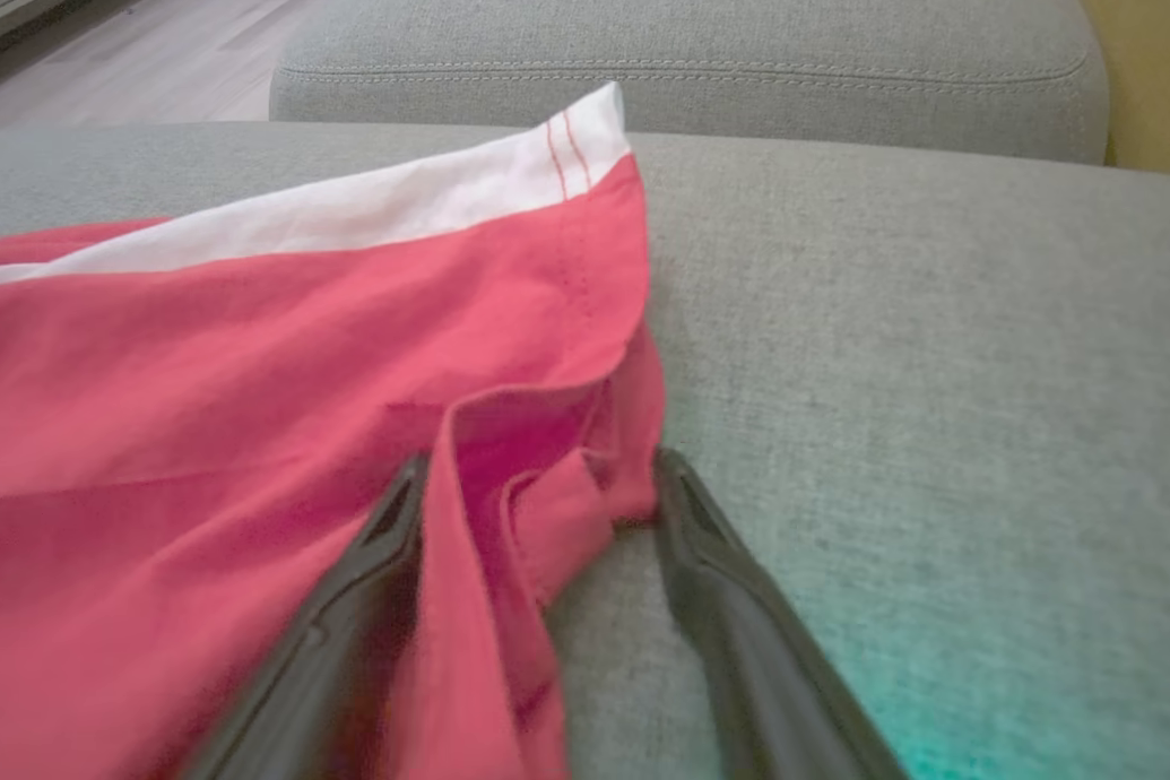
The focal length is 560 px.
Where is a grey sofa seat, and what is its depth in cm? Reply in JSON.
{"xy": [884, 59], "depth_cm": 28.3}
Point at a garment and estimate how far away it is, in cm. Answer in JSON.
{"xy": [131, 400], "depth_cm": 10.5}
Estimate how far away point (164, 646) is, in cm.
7.8
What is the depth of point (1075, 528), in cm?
8.6
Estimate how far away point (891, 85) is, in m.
0.283
